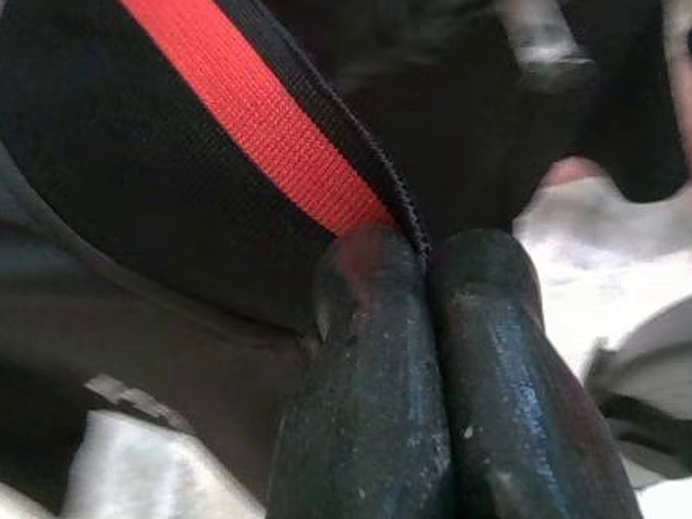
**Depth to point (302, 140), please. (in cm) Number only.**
10.0

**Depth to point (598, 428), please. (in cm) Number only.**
6.1

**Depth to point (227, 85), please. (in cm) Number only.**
10.5

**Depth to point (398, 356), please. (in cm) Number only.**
6.4

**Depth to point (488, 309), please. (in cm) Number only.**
7.0

